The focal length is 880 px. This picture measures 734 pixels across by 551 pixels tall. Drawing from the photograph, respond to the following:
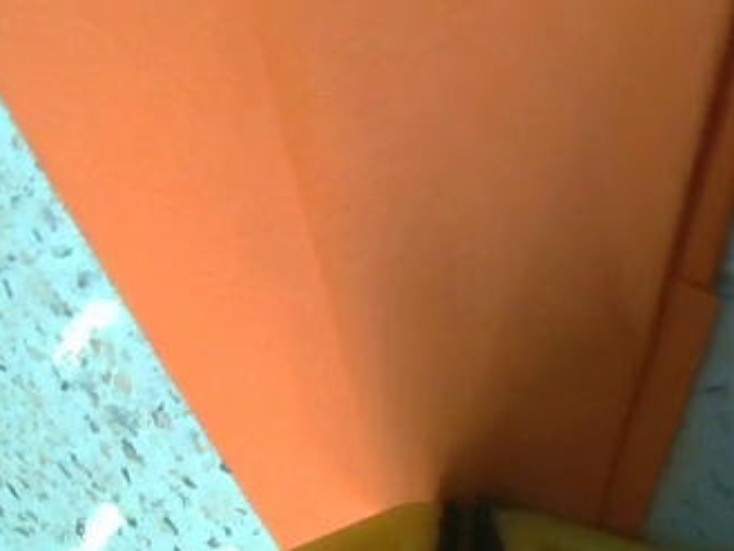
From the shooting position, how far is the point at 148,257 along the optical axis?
0.357 ft

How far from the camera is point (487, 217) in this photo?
0.074 metres

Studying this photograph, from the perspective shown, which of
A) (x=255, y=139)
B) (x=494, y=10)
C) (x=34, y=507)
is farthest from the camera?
(x=34, y=507)

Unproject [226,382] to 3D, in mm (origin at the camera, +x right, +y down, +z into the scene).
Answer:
(-17, 13, 110)

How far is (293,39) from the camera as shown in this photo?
8.0 cm

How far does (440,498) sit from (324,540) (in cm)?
1.6

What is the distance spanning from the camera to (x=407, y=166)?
0.253 ft

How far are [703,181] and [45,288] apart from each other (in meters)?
0.096

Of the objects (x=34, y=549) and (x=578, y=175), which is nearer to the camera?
(x=578, y=175)

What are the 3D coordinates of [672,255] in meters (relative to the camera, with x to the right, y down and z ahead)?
(0.024, -0.002, 0.066)

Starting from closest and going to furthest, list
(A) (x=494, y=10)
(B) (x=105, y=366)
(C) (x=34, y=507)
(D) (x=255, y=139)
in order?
(A) (x=494, y=10)
(D) (x=255, y=139)
(B) (x=105, y=366)
(C) (x=34, y=507)

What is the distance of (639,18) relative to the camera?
59 millimetres

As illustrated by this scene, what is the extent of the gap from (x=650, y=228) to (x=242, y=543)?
82 millimetres

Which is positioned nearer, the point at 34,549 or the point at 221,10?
the point at 221,10

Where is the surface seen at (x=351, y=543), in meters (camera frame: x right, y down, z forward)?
(-0.001, 0.024, 0.081)

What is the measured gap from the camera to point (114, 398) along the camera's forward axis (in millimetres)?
129

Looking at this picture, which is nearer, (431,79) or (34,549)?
(431,79)

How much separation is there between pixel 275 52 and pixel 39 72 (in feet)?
0.128

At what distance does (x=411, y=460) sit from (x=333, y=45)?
0.043 meters

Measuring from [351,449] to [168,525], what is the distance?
48 millimetres

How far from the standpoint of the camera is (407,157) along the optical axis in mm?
77

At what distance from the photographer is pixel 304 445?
105mm

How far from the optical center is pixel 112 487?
0.141 m
